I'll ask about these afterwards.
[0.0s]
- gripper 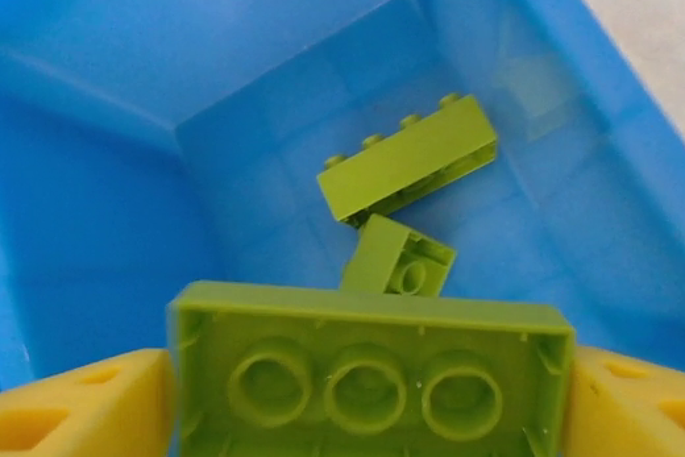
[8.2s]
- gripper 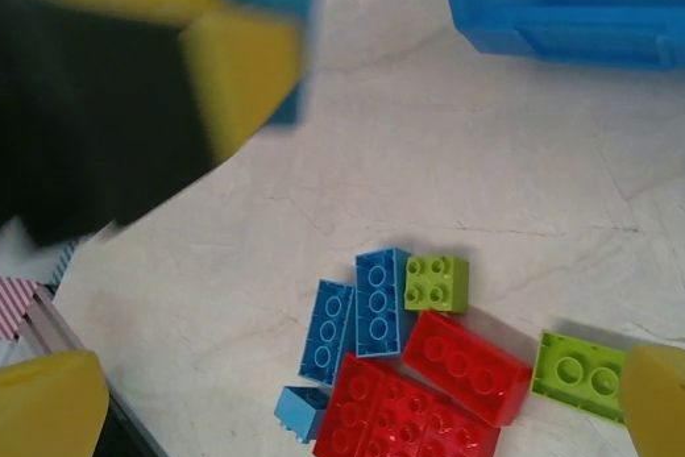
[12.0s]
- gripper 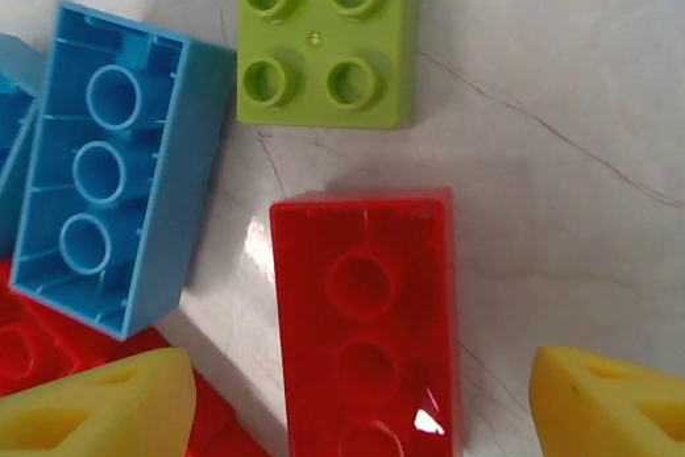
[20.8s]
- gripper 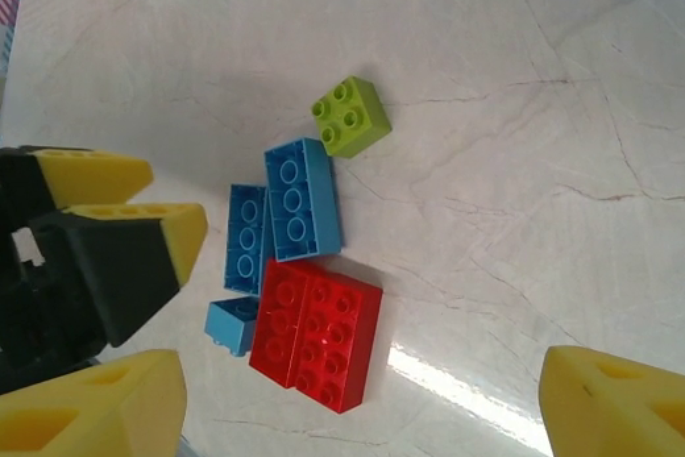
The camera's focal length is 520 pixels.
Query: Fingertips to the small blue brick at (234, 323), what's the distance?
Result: About 21.4cm straight-line.
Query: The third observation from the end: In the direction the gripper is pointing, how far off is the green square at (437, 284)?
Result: Around 17.2cm forward.
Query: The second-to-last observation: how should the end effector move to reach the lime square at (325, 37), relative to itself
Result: 0.6cm left, 5.4cm up and 2.7cm forward to get there.
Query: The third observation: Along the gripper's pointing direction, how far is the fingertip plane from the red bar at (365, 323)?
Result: Close to 0.6cm.
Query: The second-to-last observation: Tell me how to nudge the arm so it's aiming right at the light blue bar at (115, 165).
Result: Go 5.1cm left and 2.7cm up.
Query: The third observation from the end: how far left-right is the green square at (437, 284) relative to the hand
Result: Roughly 4.7cm right for the green square at (437, 284).
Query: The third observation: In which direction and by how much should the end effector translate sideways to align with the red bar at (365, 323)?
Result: For the red bar at (365, 323): 0.1cm right.
